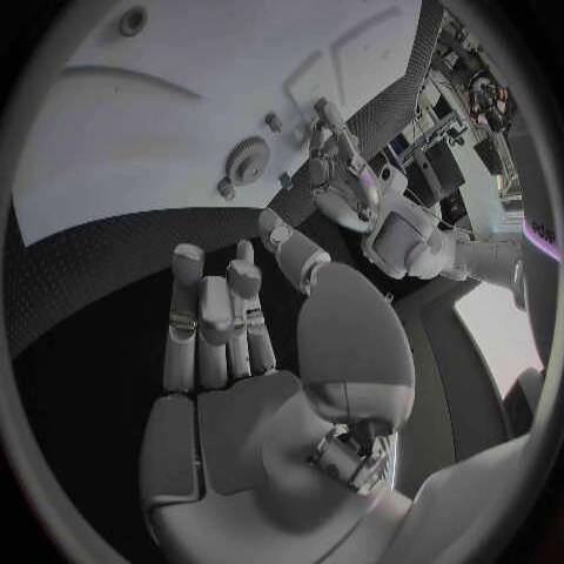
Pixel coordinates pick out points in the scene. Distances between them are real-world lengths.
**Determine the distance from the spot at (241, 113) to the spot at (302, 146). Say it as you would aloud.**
Six inches

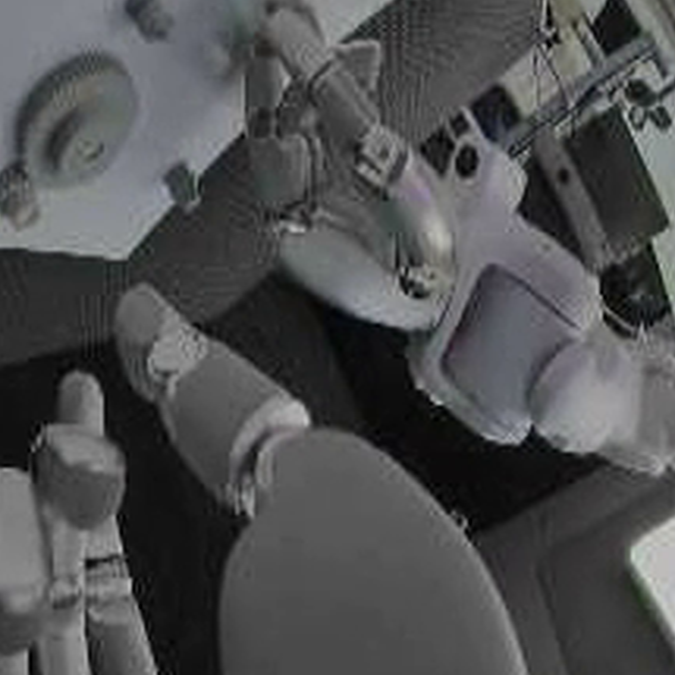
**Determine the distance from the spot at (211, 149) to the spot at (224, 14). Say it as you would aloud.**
Four inches

